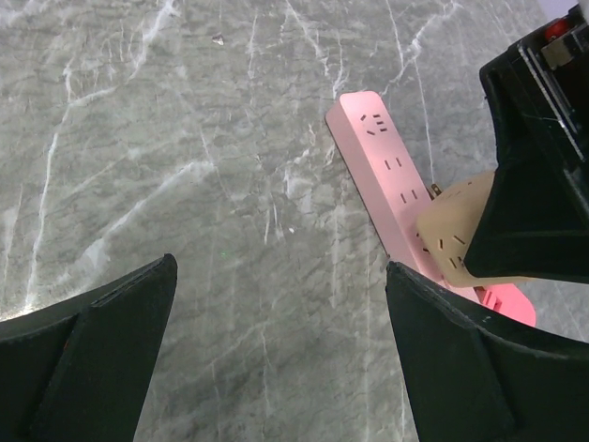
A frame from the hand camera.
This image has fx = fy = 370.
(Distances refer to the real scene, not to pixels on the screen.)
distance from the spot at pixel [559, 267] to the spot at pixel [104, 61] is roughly 28.2 cm
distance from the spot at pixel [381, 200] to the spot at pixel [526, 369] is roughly 22.0 cm
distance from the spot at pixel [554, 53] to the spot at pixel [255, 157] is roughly 17.9 cm
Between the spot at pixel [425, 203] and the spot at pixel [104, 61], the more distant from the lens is the spot at pixel [425, 203].
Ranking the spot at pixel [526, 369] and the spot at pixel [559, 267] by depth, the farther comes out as the spot at pixel [559, 267].
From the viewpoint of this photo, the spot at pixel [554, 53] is 12.9 cm away.
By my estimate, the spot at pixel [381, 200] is 27.2 cm from the camera.
